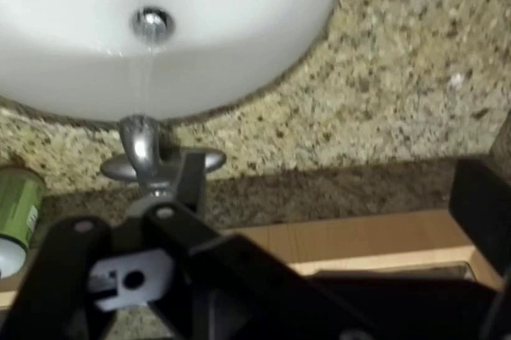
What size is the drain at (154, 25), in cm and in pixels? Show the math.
Real span ≈ 3.8 cm
Endpoints: (136, 12), (169, 36)
Apparent span = √((169 - 136)² + (36 - 12)²) = 41 px
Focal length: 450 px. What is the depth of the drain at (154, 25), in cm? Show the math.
Distance from the camera = focal length · real span / apparent span = 450 · 3.8 / 41 = 41.7 cm
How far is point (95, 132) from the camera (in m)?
0.537
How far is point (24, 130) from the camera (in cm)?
52.3
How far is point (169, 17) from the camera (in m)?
0.435
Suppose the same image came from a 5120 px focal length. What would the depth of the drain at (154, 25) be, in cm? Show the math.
Distance from the camera = focal length · real span / apparent span = 5120 · 3.8 / 41 = 474.5 cm
